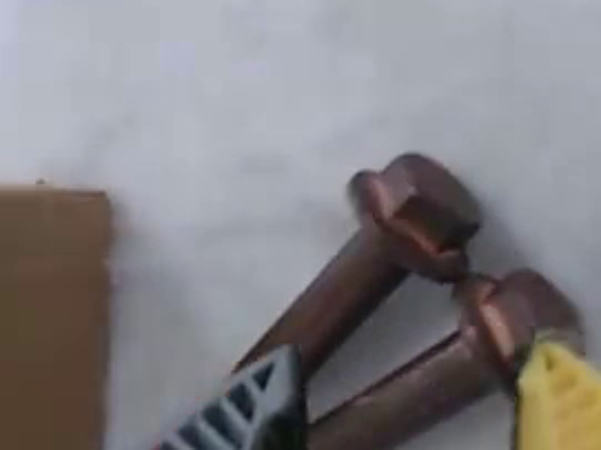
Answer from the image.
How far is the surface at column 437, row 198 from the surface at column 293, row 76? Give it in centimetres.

Approximately 3.6cm.

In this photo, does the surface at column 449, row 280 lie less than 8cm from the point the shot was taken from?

Nope.

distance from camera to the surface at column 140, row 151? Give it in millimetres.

Approximately 176mm.

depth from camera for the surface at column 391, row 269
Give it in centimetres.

Approximately 14.4cm.

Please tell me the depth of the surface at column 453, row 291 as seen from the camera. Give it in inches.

Approximately 5.7in.

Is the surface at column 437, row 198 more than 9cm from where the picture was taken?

Yep.

